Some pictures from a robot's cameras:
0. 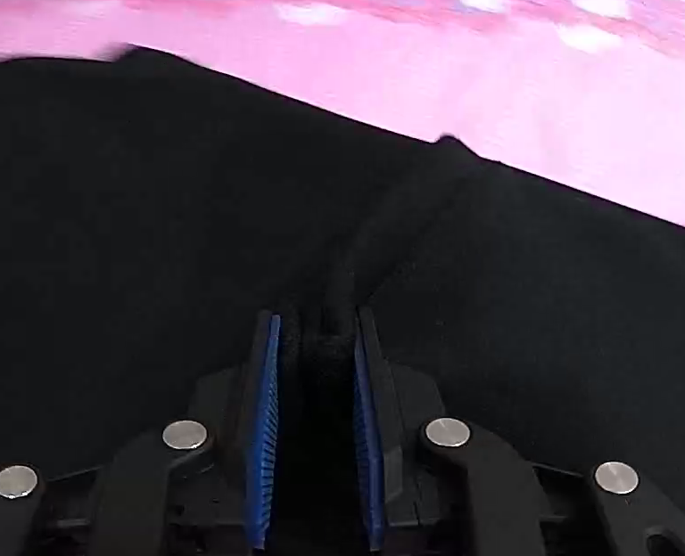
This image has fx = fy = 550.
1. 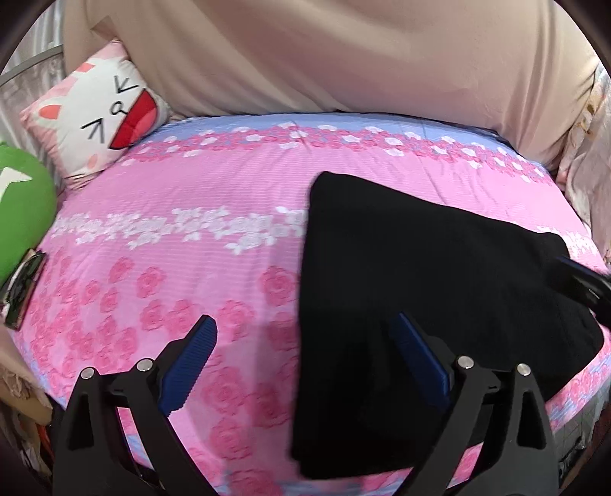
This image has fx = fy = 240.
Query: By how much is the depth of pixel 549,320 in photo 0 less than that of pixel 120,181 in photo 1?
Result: 18.1 cm
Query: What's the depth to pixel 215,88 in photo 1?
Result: 45.4 cm
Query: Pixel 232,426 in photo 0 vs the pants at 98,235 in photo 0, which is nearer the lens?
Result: pixel 232,426 in photo 0
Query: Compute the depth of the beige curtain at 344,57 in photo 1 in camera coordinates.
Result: 34.7 cm
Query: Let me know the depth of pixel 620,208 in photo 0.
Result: 21.3 cm
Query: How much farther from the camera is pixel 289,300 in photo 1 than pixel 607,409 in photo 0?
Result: 3.5 cm
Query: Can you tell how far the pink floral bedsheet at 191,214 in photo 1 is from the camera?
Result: 27.3 cm
